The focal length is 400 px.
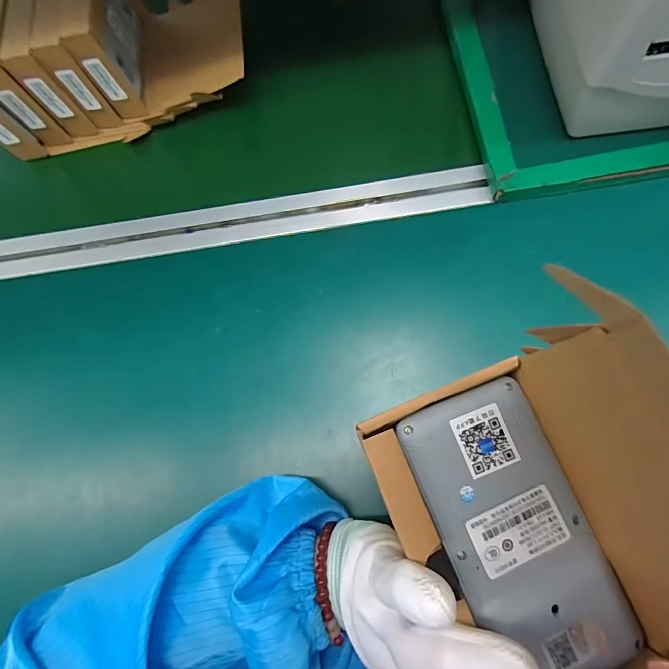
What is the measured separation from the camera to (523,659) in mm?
124

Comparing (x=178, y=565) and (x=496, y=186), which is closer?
(x=178, y=565)

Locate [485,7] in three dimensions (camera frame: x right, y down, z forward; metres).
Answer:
(0.150, -0.318, 0.395)

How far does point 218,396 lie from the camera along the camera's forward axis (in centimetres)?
33.6

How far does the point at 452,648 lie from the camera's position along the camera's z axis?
133mm

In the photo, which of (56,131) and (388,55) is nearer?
(56,131)

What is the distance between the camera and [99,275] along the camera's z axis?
381mm

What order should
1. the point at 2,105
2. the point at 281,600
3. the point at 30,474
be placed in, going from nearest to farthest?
the point at 281,600
the point at 30,474
the point at 2,105

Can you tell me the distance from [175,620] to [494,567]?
0.595 ft

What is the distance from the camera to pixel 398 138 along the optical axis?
0.754 meters

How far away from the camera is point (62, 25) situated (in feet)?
1.112

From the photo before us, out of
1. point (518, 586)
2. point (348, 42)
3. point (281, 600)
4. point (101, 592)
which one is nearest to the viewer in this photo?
point (518, 586)

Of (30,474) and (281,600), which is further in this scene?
(30,474)

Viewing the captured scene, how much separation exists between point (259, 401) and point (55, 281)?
217 mm

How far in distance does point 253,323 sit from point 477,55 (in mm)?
322

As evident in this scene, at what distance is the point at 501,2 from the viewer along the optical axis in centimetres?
39.1

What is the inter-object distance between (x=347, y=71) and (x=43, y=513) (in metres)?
0.737

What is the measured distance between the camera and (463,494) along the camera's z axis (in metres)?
0.164

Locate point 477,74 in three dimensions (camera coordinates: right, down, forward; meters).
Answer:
(0.133, -0.236, 0.367)

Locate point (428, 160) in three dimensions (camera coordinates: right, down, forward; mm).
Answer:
(183, -329, 768)

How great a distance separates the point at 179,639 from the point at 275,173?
0.696 metres

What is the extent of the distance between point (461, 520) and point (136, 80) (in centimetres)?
46.3

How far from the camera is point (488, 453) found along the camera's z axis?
168 millimetres
